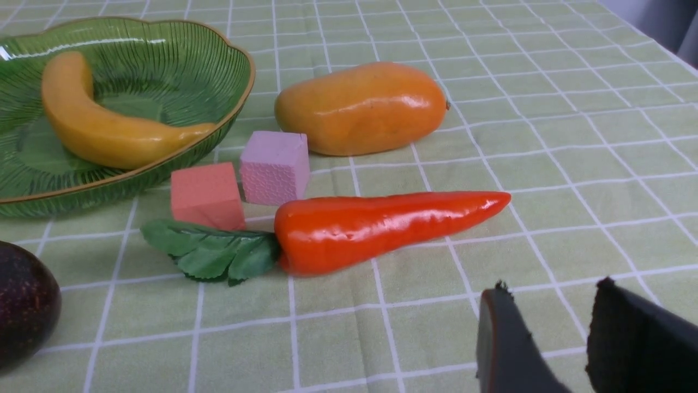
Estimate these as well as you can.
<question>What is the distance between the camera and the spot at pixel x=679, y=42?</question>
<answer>Approx. 882 millimetres.</answer>
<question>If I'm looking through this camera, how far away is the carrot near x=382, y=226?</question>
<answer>Approx. 278 millimetres.</answer>
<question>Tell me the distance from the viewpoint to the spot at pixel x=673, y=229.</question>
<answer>Approx. 312 millimetres.</answer>
